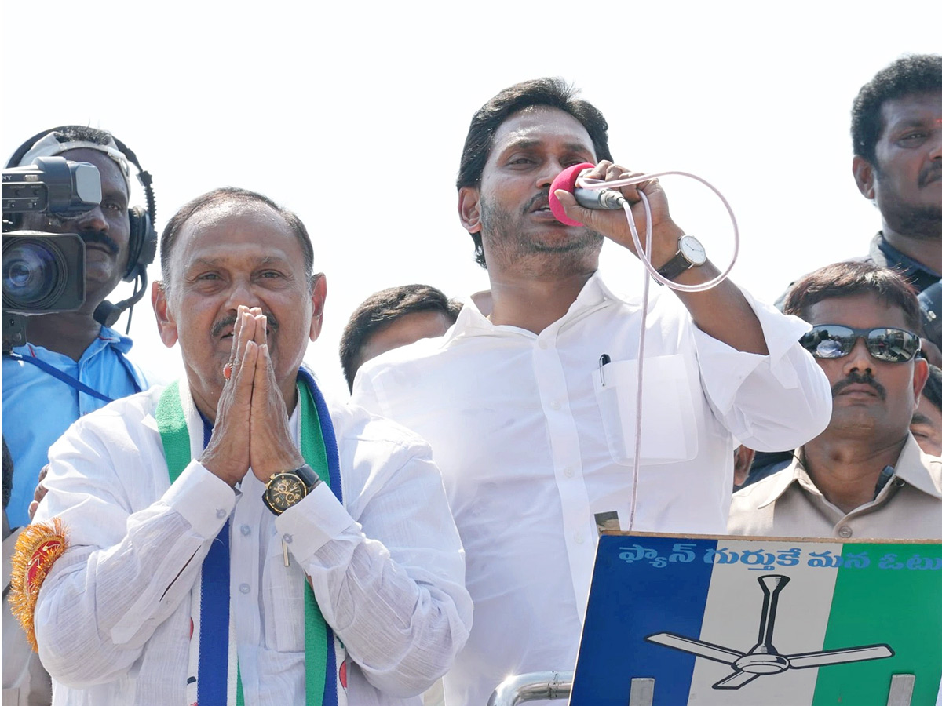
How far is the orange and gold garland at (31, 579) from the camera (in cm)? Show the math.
Endpoints: (59, 519), (26, 638)
Physical span ≈ 28.1 cm
Span in pixels = √((59 - 26)² + (638 - 519)²) = 123 px
Focal length ≈ 2550 px
Depth = focal length × physical span / span in pixels = 2550 × 28.1 / 123 = 582.6 cm
